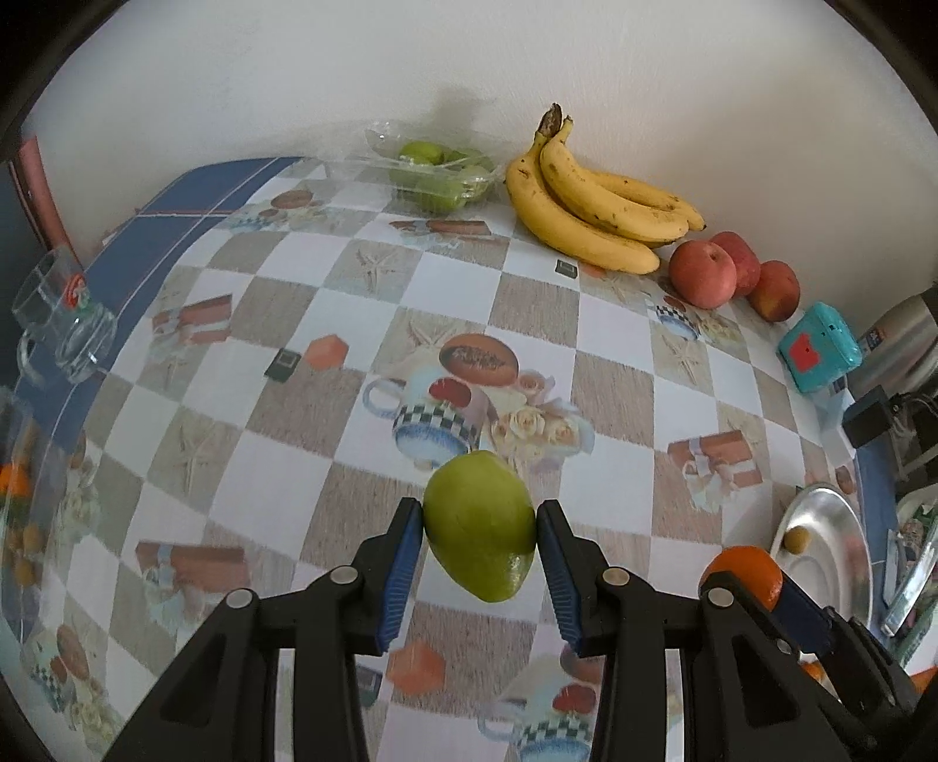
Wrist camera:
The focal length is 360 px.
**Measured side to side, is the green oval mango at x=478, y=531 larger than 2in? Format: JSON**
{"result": false}

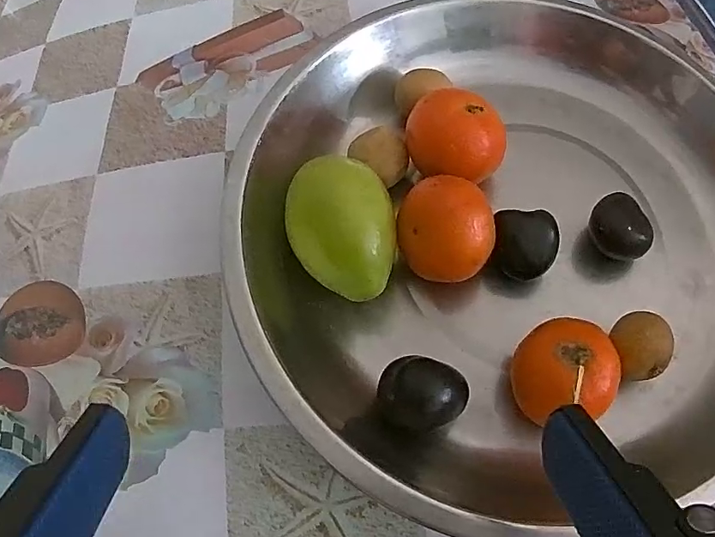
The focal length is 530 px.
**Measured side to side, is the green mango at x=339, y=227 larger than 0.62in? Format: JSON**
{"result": true}

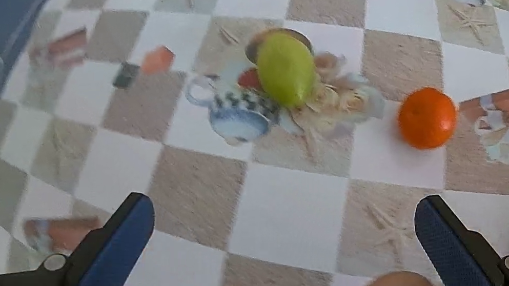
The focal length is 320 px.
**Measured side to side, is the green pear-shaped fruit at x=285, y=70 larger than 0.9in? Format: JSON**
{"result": true}

